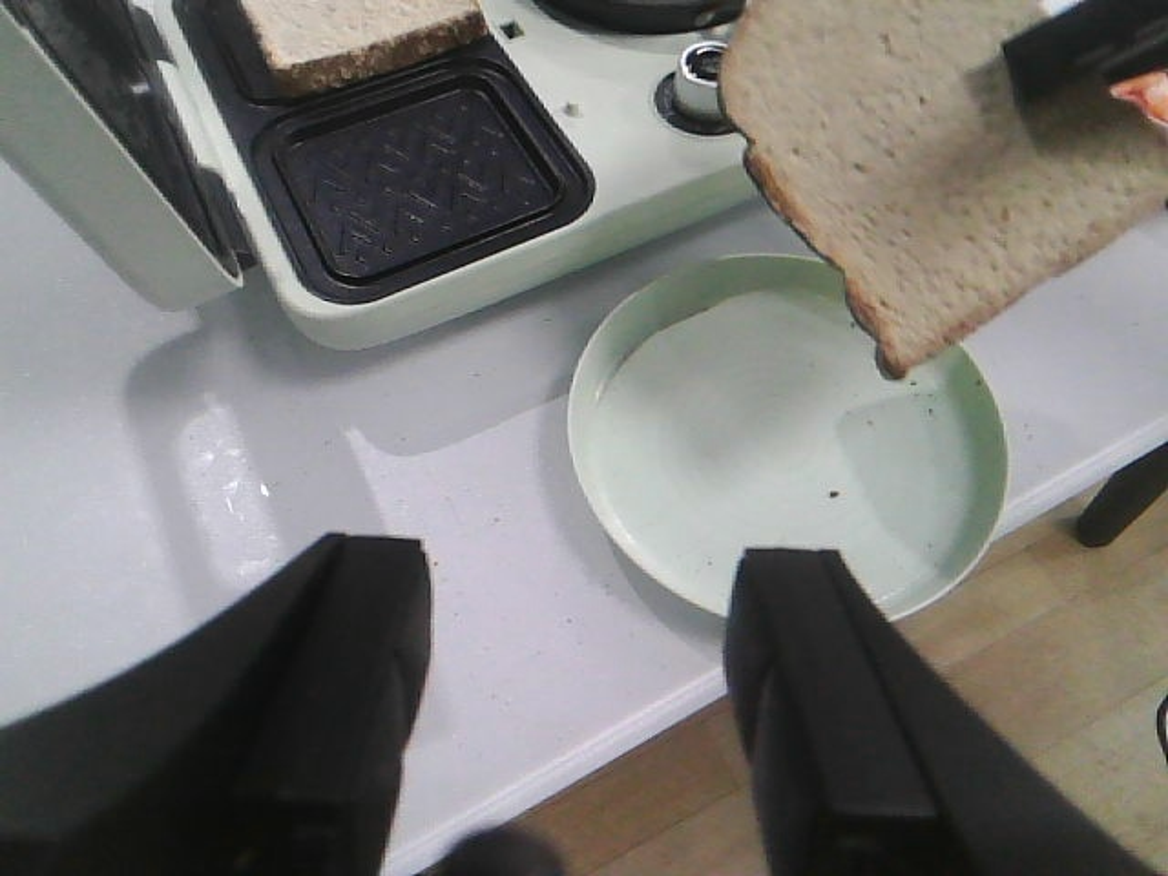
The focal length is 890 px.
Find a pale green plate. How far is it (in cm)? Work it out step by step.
Position in the image: (736, 420)
Opposite edges: (569, 431), (1003, 440)
Size in pixels = √((1003 − 569)² + (440 − 431)²) = 434 px
Actual size ≈ 18.2 cm
Distance = focal length × actual size / size in pixels = 890 × 18.2 / 434 = 37.3 cm
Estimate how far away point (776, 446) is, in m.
0.391
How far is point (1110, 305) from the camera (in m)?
0.438
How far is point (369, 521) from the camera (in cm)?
37.8
